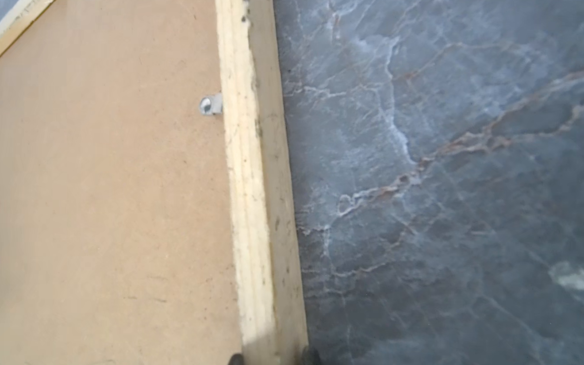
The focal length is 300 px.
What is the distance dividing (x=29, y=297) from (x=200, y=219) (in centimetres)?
15.5

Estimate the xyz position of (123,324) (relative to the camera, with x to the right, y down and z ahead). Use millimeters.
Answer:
(-80, 63, 134)

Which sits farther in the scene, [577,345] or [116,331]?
[116,331]

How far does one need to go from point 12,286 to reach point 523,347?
280mm

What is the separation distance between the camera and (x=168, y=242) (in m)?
0.13

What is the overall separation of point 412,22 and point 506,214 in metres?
0.06

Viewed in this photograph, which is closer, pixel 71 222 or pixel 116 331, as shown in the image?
pixel 116 331

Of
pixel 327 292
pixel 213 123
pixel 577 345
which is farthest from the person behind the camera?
pixel 213 123

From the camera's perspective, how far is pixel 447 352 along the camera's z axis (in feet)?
0.27

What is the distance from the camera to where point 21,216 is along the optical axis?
0.653 feet

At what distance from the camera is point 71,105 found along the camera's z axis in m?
0.18

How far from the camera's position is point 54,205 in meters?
0.18

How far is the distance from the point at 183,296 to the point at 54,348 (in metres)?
0.11

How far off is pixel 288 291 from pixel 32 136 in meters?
0.22

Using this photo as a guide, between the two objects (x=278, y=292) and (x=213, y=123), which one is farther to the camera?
(x=213, y=123)

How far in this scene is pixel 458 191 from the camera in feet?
0.29

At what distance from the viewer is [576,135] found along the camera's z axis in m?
0.08

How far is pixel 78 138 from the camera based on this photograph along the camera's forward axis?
0.17 m

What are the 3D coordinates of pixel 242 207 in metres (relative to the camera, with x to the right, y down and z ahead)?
(-0.016, 0.008, 0.096)

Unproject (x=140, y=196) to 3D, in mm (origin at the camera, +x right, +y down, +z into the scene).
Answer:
(-73, 6, 139)

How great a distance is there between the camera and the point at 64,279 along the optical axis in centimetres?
16.3

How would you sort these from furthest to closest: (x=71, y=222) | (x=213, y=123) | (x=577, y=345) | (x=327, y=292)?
1. (x=71, y=222)
2. (x=213, y=123)
3. (x=327, y=292)
4. (x=577, y=345)
